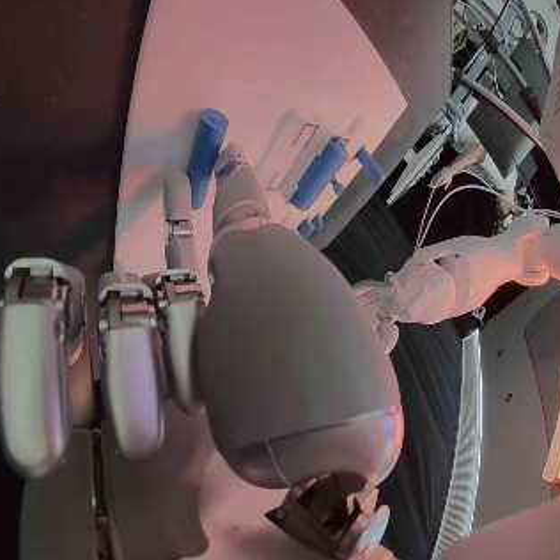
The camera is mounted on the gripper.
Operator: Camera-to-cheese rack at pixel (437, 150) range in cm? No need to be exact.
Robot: I'd need a view that shows the cheese rack, and this one doesn't.
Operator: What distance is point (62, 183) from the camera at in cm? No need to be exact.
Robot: The camera is 7 centimetres from point (62, 183).
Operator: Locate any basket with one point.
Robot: I can't find the basket in this picture.
